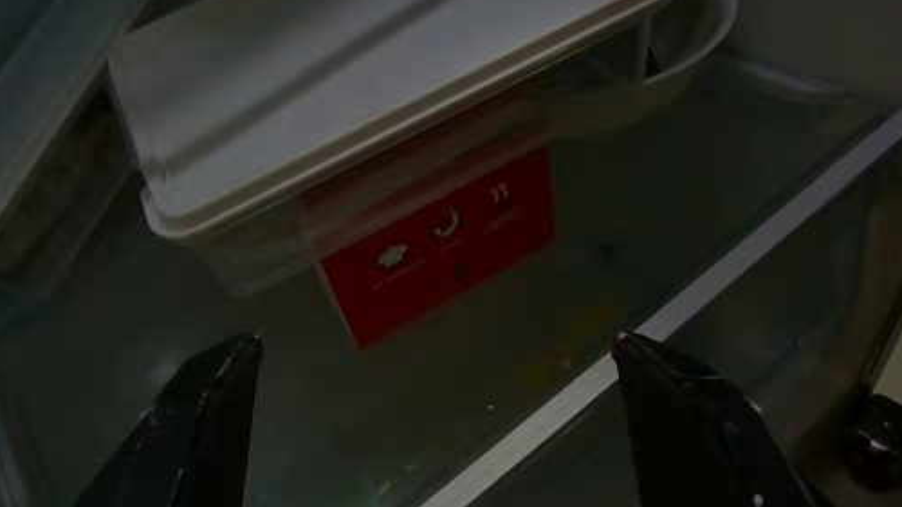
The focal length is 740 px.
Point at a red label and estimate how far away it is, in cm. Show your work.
Pixel: (444, 242)
Endpoints: (339, 305), (551, 196)
Size in pixels = sqrt((551 - 339)^2 + (305 - 196)^2) = 238 px
Actual size ≈ 10.7 cm
Depth = focal length * actual size / size in pixels = 740 * 10.7 / 238 = 33.3 cm
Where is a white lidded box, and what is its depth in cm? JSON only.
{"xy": [379, 24], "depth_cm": 28.6}
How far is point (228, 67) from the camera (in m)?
0.29
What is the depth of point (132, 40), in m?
0.33
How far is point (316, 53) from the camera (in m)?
0.28
